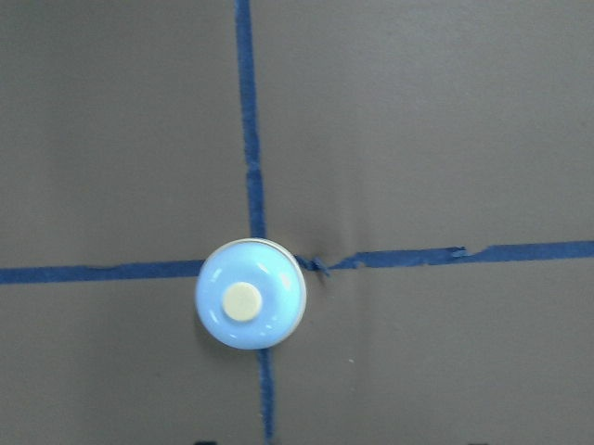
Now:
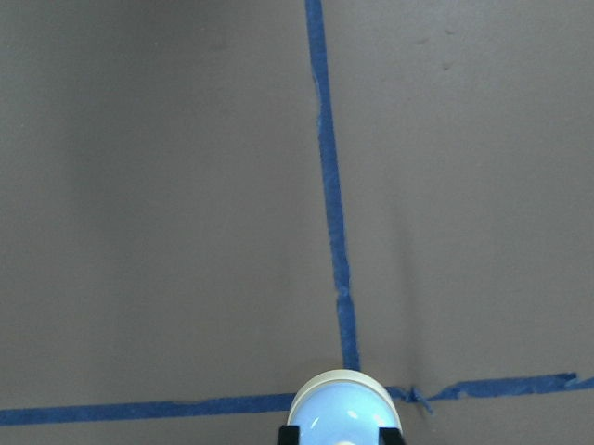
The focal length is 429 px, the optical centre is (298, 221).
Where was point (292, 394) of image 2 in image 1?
[202, 260]
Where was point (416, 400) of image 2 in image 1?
[317, 268]
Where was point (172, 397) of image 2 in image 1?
[85, 262]
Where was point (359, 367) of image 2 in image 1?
[266, 236]
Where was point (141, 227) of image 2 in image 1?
[62, 98]
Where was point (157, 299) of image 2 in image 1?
[74, 169]
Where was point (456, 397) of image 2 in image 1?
[354, 266]
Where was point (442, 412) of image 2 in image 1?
[340, 280]
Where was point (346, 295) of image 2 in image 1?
[256, 169]
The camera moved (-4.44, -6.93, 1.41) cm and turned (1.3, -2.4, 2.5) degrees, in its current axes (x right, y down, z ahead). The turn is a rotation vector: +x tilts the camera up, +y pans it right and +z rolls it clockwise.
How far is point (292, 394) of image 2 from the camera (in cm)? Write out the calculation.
Same point in image 1: (202, 260)
Lens distortion: small
With the camera's turn undone = (202, 260) rotated by (-1.3, 2.4, -2.5) degrees = (222, 273)
Parallax in y = 273 - 394 = -121 px
Pixels from centre = 273 - 221 = 52 px
Depth = (focal length · move down - pixels from centre · move ahead) / parallax = (429 · (-6.93) - 52 · 1.41) / (-121) = (-2972.97 - 73.32) / (-121) = -3046.29 / (-121) = 25.2 cm
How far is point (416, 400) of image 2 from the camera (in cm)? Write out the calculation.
Same point in image 1: (317, 268)
Lens distortion: small
With the camera's turn undone = (317, 268) rotated by (-1.3, 2.4, -2.5) degrees = (337, 277)
Parallax in y = 277 - 400 = -123 px
Pixels from centre = 277 - 221 = 56 px
Depth = (focal length · move down - pixels from centre · move ahead) / parallax = (429 · (-6.93) - 56 · 1.41) / (-123) = (-2972.97 - 78.96) / (-123) = -3051.93 / (-123) = 24.8 cm
